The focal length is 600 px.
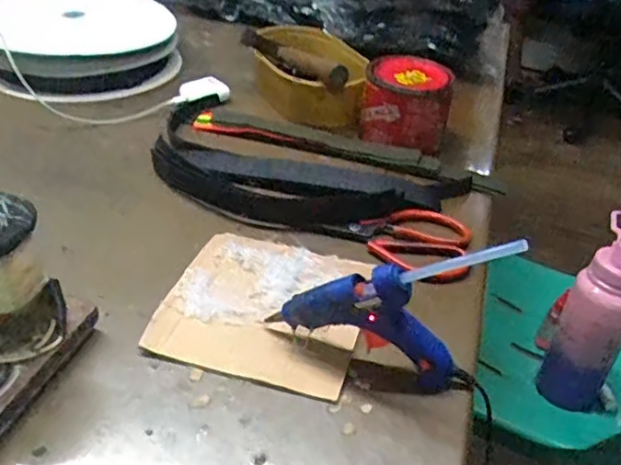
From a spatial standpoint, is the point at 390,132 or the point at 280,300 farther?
the point at 390,132

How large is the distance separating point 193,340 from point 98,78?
1.600 feet

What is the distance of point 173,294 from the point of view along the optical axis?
0.505 meters

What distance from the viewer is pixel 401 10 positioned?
3.043 feet

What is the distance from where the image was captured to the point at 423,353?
0.434 m

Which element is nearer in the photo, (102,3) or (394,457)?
(394,457)

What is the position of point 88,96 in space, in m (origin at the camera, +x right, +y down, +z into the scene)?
(-0.282, -0.172, 0.809)

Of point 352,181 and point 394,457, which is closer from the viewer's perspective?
point 394,457

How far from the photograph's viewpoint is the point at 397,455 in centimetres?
40.1

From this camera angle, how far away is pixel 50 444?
1.306 ft

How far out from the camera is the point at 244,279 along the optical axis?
0.529 metres

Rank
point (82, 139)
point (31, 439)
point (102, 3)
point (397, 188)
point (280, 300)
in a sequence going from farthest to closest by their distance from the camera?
1. point (102, 3)
2. point (82, 139)
3. point (397, 188)
4. point (280, 300)
5. point (31, 439)

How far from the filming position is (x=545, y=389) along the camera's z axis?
864mm

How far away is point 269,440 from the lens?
0.404m

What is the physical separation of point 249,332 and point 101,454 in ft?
0.459

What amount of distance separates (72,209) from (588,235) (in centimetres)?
196.2

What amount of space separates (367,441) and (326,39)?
0.633 m

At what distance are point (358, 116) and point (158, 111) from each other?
0.245m

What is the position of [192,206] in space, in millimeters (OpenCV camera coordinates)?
(-120, -26, 634)

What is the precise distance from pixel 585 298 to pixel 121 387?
594mm

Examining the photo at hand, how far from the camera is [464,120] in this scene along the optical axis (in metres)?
0.959

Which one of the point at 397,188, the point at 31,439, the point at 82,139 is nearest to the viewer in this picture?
the point at 31,439

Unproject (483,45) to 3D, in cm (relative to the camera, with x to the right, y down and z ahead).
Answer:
(28.0, -30.1, 97.1)
